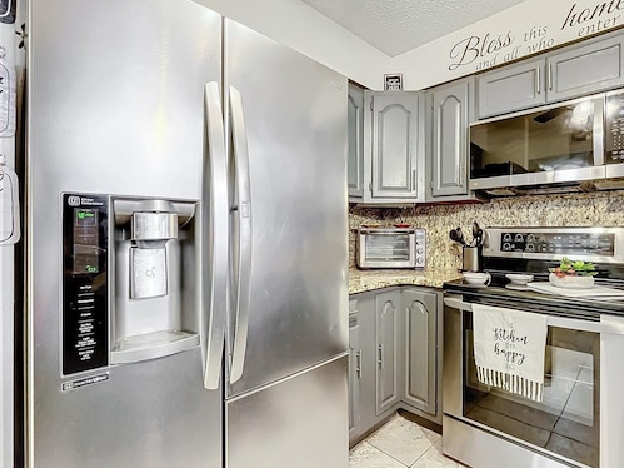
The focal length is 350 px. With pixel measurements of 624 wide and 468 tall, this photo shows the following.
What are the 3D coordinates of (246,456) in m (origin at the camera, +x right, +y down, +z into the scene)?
(-0.19, 0.67, 1.09)

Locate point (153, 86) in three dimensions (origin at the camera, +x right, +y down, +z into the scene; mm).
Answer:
(-381, -357, 901)

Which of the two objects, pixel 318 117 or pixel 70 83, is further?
pixel 318 117

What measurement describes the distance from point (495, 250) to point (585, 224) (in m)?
0.52

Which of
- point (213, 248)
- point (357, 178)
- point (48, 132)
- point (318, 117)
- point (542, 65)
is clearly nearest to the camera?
point (48, 132)

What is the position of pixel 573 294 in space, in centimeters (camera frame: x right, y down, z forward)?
(119, 28, 150)

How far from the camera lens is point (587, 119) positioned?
1681 mm

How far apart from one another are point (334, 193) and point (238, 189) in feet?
1.45

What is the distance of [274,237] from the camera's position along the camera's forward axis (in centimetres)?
114

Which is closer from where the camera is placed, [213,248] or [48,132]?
[48,132]

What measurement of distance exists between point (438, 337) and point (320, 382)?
3.31ft

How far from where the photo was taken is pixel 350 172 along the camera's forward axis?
2373mm

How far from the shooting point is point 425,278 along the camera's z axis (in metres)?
2.13

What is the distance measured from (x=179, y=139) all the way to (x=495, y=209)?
7.06ft

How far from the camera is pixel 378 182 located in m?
2.46

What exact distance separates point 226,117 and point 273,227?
1.14 feet

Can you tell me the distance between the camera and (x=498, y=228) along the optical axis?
7.32ft

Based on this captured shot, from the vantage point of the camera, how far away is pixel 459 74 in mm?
2440

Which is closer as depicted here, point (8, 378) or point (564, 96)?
point (8, 378)

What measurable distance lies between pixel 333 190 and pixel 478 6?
187cm

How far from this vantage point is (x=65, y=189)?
0.80m

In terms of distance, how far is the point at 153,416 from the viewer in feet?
3.01

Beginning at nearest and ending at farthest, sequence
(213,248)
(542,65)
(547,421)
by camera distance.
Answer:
1. (213,248)
2. (547,421)
3. (542,65)
